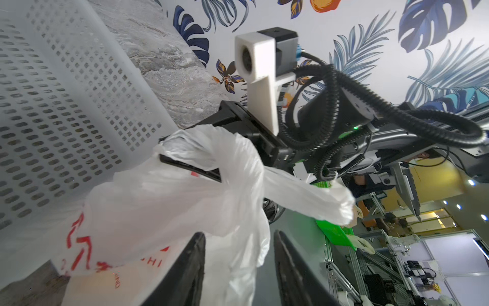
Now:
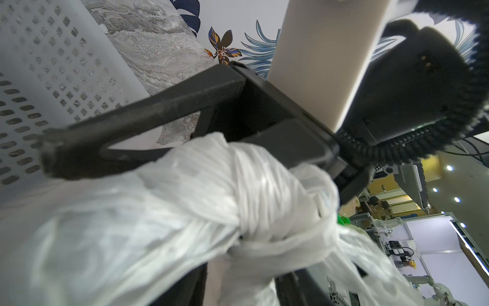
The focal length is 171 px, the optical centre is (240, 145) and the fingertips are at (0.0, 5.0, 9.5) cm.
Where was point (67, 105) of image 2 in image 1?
[118, 129]
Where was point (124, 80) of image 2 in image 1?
[156, 110]
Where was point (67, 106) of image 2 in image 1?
[118, 130]
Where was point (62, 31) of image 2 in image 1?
[116, 77]
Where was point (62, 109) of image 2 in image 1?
[115, 132]
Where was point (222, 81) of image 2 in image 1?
[223, 117]
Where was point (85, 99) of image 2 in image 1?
[131, 125]
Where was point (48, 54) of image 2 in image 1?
[106, 93]
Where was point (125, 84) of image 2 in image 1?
[157, 113]
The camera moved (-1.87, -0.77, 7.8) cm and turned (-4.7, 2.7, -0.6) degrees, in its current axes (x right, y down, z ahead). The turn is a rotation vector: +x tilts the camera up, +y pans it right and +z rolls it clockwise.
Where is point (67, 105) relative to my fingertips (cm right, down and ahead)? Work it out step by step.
Match in image 1: (118, 129)
Lens distortion: small
With the camera's turn undone = (118, 129) rotated by (4.7, -2.7, 0.6) degrees = (104, 112)
Disparity in x = 104 - 67 = 37 px
Pixels from centre = 104 - 240 = -136 px
Depth = (focal length × move right - pixels from centre × move ahead) / disparity = (171 × (-1.87) - (-136) × 7.8) / 37 = (-319.77 - (-1060.8)) / 37 = 741.03 / 37 = 20.0 cm
Right of the camera ≈ -20.3 cm
Down from the camera ≈ -4.3 cm
Offset = (right, down, depth) - fingertips = (-20.3, -4.3, 20.0) - (0.0, 5.0, 9.5) = (-20.3, -9.3, 10.5) cm
If I closed now, would that point be between the fingertips? no
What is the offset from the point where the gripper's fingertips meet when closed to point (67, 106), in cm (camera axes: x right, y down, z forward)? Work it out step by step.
Match in image 1: (118, 130)
Lens distortion: small
With the camera's turn undone = (118, 130) rotated by (4.7, -2.7, 0.6) degrees = (104, 114)
Disparity in x = 104 - 67 = 37 px
Pixels from centre = 104 - 240 = -136 px
Depth = (focal length × move right - pixels from centre × move ahead) / disparity = (171 × (-1.87) - (-136) × 7.8) / 37 = (-319.77 - (-1060.8)) / 37 = 741.03 / 37 = 20.0 cm
Right of the camera ≈ -20.3 cm
Down from the camera ≈ -4.1 cm
Offset = (right, down, depth) - fingertips = (-20.3, -4.1, 20.0) - (0.0, 5.0, 9.5) = (-20.3, -9.1, 10.5) cm
If I closed now, would that point be between the fingertips? no
